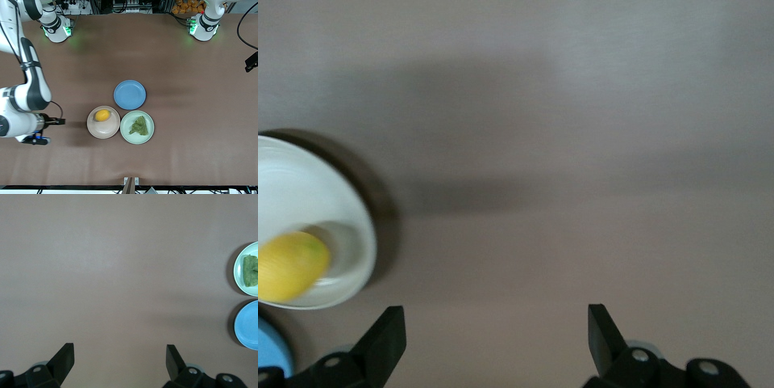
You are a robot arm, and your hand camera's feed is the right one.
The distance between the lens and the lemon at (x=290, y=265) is 29 cm.
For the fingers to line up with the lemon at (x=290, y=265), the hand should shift 20 cm left.
